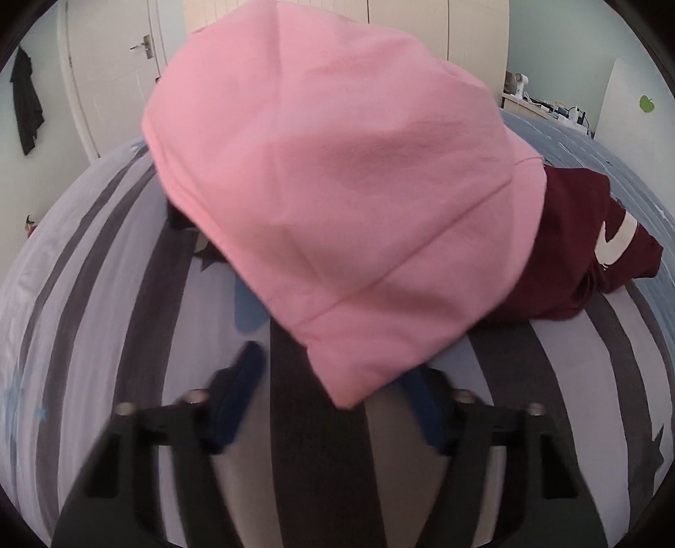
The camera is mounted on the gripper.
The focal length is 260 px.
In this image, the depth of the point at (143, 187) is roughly 21 cm.
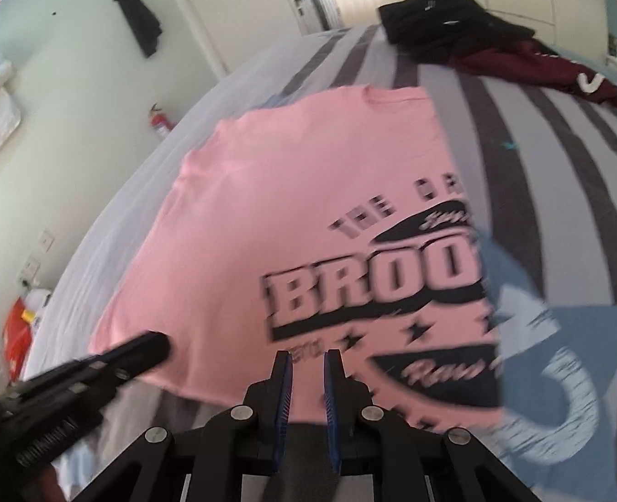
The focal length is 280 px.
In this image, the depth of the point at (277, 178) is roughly 24 cm.
